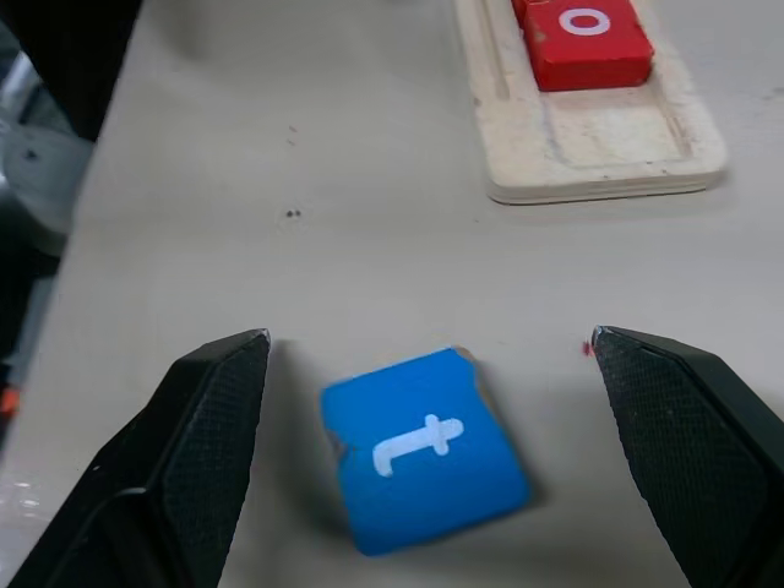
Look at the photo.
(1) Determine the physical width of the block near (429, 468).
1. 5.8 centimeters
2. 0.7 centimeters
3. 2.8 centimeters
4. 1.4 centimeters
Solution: 3.
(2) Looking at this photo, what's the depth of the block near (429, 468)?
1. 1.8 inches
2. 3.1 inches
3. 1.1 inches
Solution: 2.
